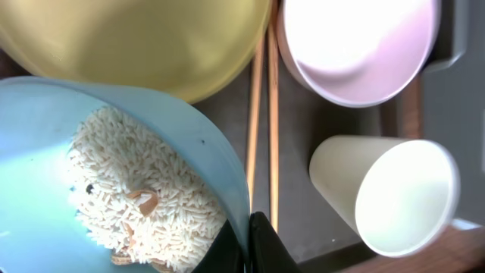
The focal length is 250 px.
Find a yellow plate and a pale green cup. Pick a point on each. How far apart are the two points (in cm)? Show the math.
Yellow plate: pixel (136, 38), depth ≈ 18.3 cm
Pale green cup: pixel (386, 192), depth ≈ 16.9 cm
Offset across the image ≈ 21.2 cm
Depth offset = 18.3 - 16.9 = 1.4 cm
Straight-line distance = √(offset across the image² + depth offset²) = √(21.2² + 1.4²) = 21.2 cm
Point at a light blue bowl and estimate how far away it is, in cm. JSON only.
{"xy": [34, 144], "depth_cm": 11.2}
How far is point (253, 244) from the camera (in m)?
0.069
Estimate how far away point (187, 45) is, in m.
0.192
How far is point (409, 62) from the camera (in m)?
0.188
